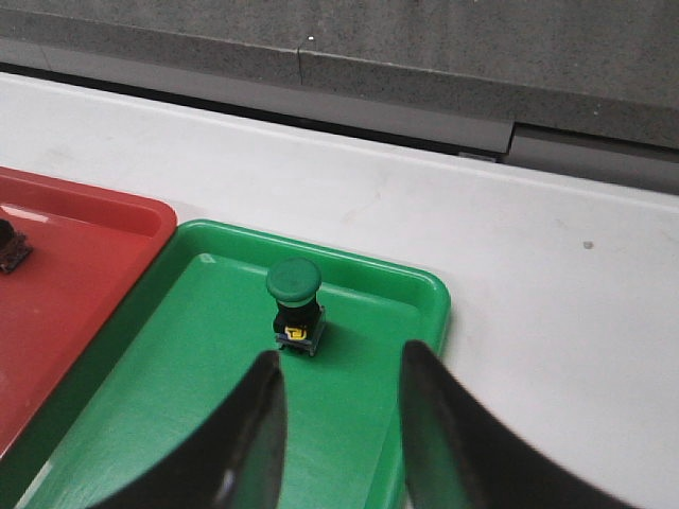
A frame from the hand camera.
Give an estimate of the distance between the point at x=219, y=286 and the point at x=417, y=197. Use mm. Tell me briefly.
About 213 millimeters.
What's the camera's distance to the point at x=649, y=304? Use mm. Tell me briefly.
It's roughly 430 millimeters from the lens.
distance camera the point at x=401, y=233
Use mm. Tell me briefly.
489 millimeters.
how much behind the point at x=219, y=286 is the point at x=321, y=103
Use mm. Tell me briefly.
It's 131 millimeters farther away.
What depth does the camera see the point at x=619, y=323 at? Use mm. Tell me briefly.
I'd say 418 millimeters.
